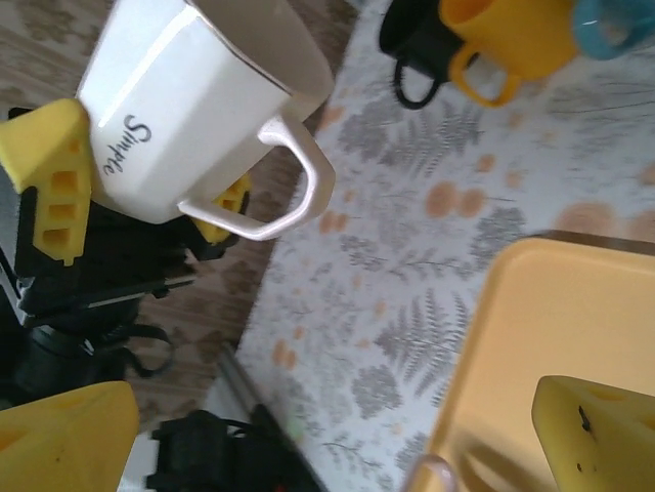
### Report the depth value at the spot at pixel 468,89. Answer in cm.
roughly 32.5 cm

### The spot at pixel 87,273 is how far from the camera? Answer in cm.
roughly 18.8 cm

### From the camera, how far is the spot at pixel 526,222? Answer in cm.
roughly 31.6 cm

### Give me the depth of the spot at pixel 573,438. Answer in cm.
roughly 8.0 cm

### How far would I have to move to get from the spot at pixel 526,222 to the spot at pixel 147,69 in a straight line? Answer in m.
roughly 0.287 m

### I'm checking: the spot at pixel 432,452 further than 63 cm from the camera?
no

